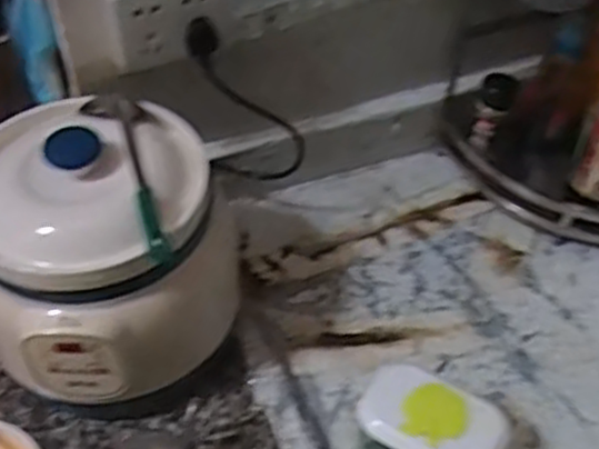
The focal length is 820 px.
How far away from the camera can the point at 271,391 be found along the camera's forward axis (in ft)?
2.492

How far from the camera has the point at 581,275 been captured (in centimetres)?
87.4

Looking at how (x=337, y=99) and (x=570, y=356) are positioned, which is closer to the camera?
(x=570, y=356)

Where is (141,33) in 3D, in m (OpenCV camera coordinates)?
(-0.141, -0.170, 0.727)

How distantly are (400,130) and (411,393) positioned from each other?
1.198ft

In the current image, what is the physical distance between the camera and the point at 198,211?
0.651 metres

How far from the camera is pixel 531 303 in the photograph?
0.848 meters

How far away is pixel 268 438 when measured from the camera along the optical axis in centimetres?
72.8

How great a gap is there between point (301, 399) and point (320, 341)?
72 millimetres

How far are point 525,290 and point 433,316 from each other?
0.332ft

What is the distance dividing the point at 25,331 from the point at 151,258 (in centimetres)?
12.0

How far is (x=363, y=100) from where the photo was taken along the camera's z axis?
0.910 meters

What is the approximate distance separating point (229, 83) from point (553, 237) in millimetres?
391

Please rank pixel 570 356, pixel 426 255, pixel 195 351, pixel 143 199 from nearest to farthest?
1. pixel 143 199
2. pixel 195 351
3. pixel 570 356
4. pixel 426 255

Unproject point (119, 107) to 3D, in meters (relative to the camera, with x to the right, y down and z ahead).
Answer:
(-0.151, -0.098, 0.680)

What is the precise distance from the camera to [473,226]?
3.010ft

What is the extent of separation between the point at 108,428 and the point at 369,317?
27.9 centimetres

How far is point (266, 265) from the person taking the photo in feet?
2.866

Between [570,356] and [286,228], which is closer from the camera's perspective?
[570,356]

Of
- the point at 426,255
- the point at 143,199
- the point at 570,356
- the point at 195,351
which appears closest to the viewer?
the point at 143,199

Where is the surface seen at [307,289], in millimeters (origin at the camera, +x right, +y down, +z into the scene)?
(8, 67, 856)

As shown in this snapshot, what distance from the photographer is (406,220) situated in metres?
0.929

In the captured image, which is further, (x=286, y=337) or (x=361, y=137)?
(x=361, y=137)
